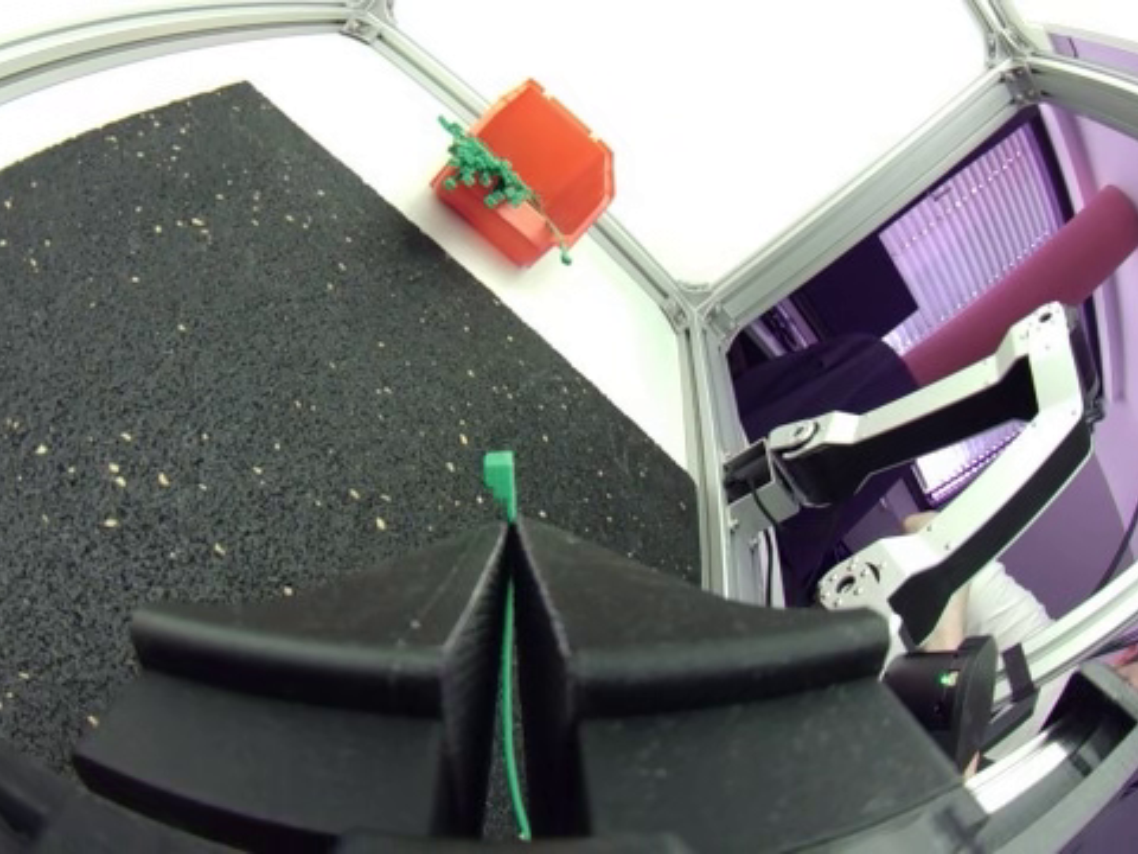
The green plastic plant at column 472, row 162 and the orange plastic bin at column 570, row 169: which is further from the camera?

the orange plastic bin

